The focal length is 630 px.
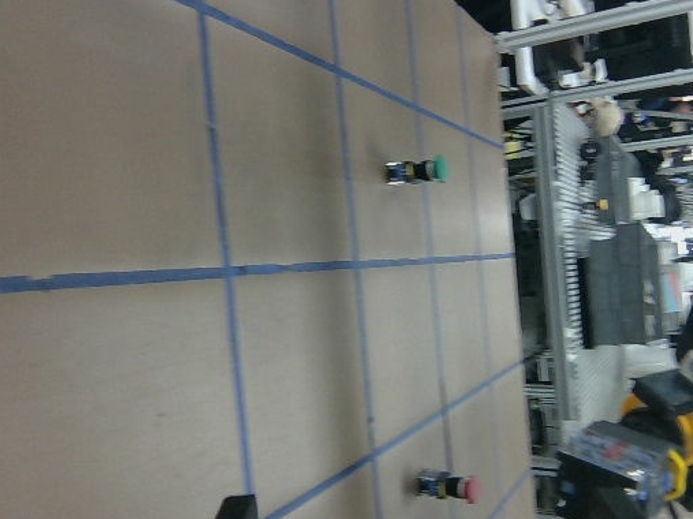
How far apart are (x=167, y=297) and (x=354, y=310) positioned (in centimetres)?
30.5

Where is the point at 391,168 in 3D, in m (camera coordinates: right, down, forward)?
(0.063, -0.126, 0.887)

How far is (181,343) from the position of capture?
0.530 meters

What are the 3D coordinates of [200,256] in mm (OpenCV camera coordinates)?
(-127, -3, 556)

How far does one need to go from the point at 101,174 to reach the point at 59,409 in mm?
170

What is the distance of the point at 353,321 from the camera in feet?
2.546

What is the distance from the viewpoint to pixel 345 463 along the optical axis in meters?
0.738

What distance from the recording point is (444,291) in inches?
41.06

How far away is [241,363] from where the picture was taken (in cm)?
59.3

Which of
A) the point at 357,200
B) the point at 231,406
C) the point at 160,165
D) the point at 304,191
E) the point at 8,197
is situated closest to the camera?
the point at 8,197

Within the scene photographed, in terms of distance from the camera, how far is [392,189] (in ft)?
2.941

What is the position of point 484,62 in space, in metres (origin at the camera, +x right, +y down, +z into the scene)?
(0.283, -0.404, 1.304)

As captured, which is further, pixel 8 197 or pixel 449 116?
pixel 449 116

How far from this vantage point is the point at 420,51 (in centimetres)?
101.4

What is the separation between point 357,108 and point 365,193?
4.27 inches

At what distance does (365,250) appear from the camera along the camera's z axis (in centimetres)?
81.6

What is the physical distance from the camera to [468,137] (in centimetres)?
118.8

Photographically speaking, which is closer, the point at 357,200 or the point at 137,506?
the point at 137,506

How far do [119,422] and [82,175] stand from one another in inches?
7.16

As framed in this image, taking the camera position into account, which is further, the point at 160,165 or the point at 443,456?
the point at 443,456

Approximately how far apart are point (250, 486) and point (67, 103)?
365mm

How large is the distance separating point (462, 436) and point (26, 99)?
0.864m

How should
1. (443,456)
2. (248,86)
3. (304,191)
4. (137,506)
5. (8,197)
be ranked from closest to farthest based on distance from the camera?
(8,197), (137,506), (248,86), (304,191), (443,456)
